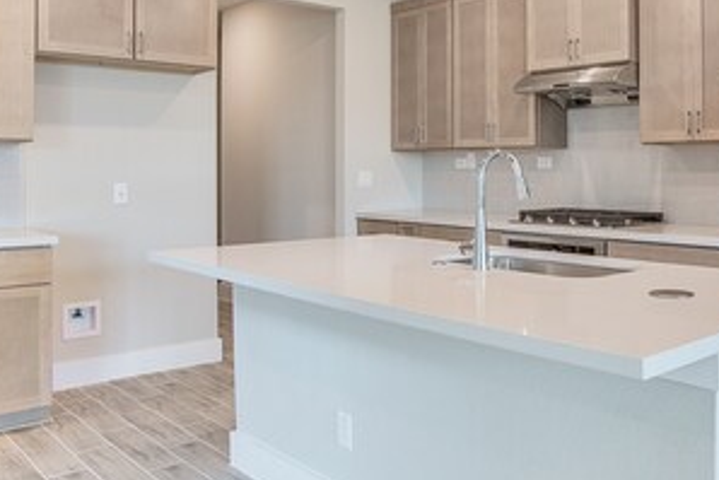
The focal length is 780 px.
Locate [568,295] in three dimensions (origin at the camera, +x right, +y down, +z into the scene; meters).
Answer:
(0.51, 0.13, 1.87)

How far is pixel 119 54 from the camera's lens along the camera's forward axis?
425cm

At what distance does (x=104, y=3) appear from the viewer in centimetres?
418

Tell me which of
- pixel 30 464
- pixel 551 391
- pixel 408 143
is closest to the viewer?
pixel 551 391

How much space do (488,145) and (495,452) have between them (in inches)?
120

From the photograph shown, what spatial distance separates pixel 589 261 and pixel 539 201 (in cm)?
250

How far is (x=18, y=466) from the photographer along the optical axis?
3502mm

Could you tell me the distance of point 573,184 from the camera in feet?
15.5

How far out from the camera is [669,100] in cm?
371

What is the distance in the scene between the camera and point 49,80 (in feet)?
14.7

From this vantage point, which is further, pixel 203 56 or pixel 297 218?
pixel 297 218

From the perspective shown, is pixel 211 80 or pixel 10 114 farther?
pixel 211 80

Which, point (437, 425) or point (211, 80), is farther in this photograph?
point (211, 80)

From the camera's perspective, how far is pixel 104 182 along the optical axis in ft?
15.4

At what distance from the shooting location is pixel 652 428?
1697 millimetres

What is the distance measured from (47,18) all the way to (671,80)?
10.3 feet

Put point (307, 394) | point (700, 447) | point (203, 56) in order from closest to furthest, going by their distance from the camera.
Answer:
1. point (700, 447)
2. point (307, 394)
3. point (203, 56)

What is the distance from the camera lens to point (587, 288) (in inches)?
77.9

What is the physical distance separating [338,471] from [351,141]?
3.14 metres

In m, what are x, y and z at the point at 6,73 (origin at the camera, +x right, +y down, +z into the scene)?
(-1.66, -0.82, 3.98)

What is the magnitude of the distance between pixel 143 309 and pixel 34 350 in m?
0.97

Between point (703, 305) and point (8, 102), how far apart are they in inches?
136

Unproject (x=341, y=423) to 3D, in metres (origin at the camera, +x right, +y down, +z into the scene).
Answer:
(-0.04, 0.60, 2.72)
